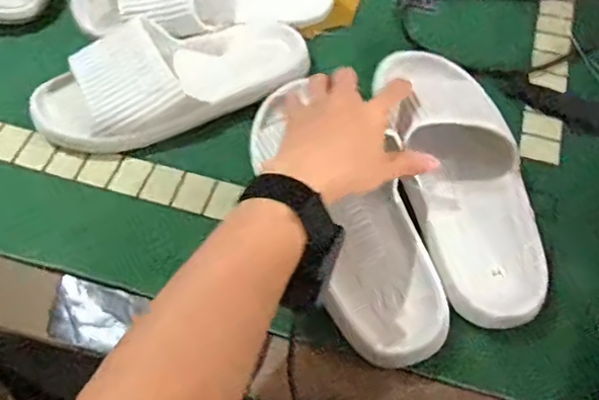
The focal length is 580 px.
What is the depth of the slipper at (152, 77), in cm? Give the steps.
Edges: (36, 130), (287, 25)
Real size across the view ≈ 26.1 cm
Size in pixels = √((287 − 36)² + (130 − 25)²) = 272 px
Distance = focal length × real size / size in pixels = 580 × 26.1 / 272 = 55.7 cm
